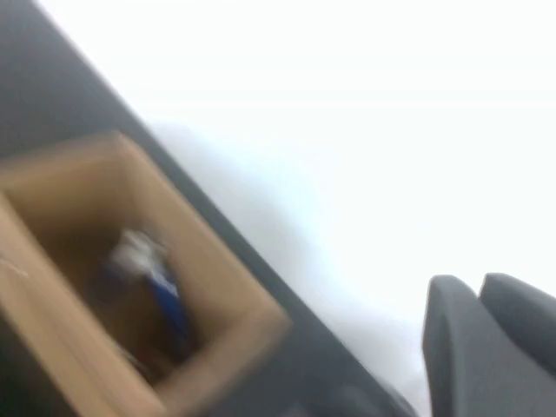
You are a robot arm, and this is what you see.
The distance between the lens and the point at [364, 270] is 17.3 inches.
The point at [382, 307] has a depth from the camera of 17.6 inches.
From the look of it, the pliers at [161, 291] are 17.3 inches from the camera.
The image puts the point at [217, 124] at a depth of 18.9 inches.
